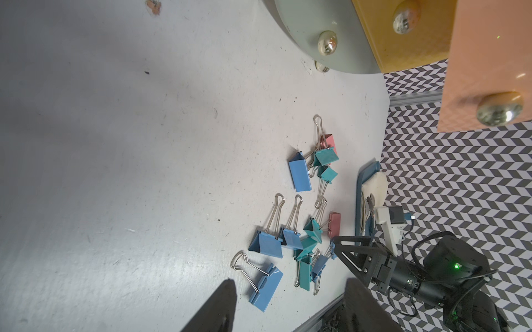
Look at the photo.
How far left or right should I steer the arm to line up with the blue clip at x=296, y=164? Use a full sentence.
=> The off-center distance of the blue clip at x=296, y=164 from the gripper centerline is 24 millimeters to the right.
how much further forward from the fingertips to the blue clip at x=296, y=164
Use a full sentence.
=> The approach depth from the fingertips to the blue clip at x=296, y=164 is about 195 millimeters.
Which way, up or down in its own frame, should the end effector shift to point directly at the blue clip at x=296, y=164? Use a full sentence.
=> For pointing at the blue clip at x=296, y=164, the required vertical shift in the tool frame is down.
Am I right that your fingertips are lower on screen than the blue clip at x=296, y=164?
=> Yes.
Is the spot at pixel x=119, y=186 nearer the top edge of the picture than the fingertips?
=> Yes.
